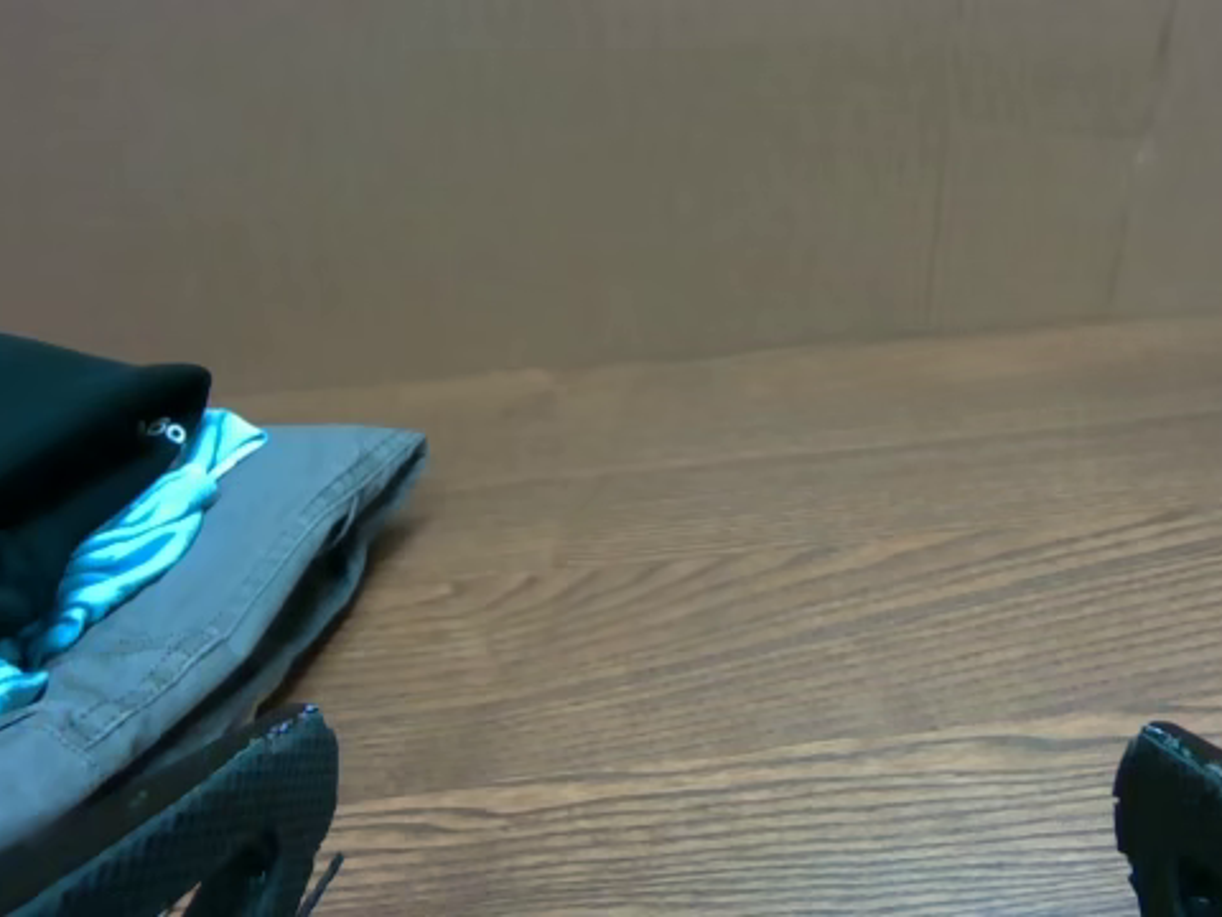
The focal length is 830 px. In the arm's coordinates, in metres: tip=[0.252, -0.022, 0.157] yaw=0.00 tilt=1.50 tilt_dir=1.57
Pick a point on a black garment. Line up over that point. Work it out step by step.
Black garment: at (36, 449)
Going straight down, the gripper lands: below the image
Offset right in the image ≈ -0.246 m
Offset up in the image ≈ 0.186 m
Image right, in the arm's axes = (cos(yaw), sin(yaw)) = (cos(0.00), sin(0.00)) = (1.000, 0.000)
Image up, in the arm's axes = (-sin(yaw), cos(yaw)) = (0.000, 1.000)
Move = offset right × image right + offset up × image up = -0.246 × (1.000, 0.000) + 0.186 × (0.000, 1.000) = (-0.246, 0.186) m
Goal = tip + move = (0.252, -0.022) + (-0.246, 0.186) = (0.006, 0.164) m
Distance to move = √((-0.246)² + 0.186²) = 0.308 m
Lined up to begin with (within 0.02 m)? 0.308 ≥ 0.02, so no
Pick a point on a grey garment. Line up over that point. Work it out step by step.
Grey garment: at (161, 678)
Going straight down, the gripper lands: below the image
Offset right in the image ≈ -0.184 m
Offset up in the image ≈ 0.126 m
Image right, in the arm's axes = (cos(yaw), sin(yaw)) = (cos(0.00), sin(0.00)) = (1.000, 0.000)
Image up, in the arm's axes = (-sin(yaw), cos(yaw)) = (0.000, 1.000)
Move = offset right × image right + offset up × image up = -0.184 × (1.000, 0.000) + 0.126 × (0.000, 1.000) = (-0.184, 0.126) m
Goal = tip + move = (0.252, -0.022) + (-0.184, 0.126) = (0.068, 0.104) m
Distance to move = √((-0.184)² + 0.126²) = 0.223 m
Lined up to begin with (within 0.02 m)? 0.223 ≥ 0.02, so no
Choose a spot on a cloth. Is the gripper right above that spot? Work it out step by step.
Cloth: at (133, 548)
Going straight down, the gripper lands: below the image
Offset right in the image ≈ -0.231 m
Offset up in the image ≈ 0.189 m
Image right, in the arm's axes = (cos(yaw), sin(yaw)) = (cos(0.00), sin(0.00)) = (1.000, 0.000)
Image up, in the arm's axes = (-sin(yaw), cos(yaw)) = (0.000, 1.000)
Move = offset right × image right + offset up × image up = -0.231 × (1.000, 0.000) + 0.189 × (0.000, 1.000) = (-0.231, 0.189) m
Goal = tip + move = (0.252, -0.022) + (-0.231, 0.189) = (0.021, 0.167) m
Distance to move = √((-0.231)² + 0.189²) = 0.298 m
Lined up (within 0.02 m)? 0.298 ≥ 0.02, so no
